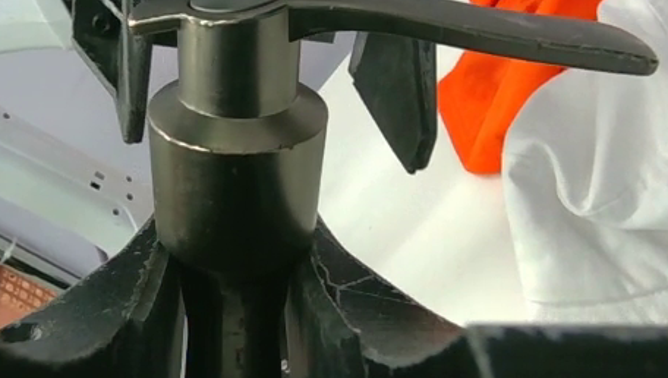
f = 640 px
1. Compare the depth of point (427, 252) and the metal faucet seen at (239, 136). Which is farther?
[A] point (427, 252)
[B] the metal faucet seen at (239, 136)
[A] point (427, 252)
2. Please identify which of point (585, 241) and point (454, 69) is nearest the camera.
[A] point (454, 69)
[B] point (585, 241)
[B] point (585, 241)
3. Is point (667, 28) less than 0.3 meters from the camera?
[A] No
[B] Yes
[A] No
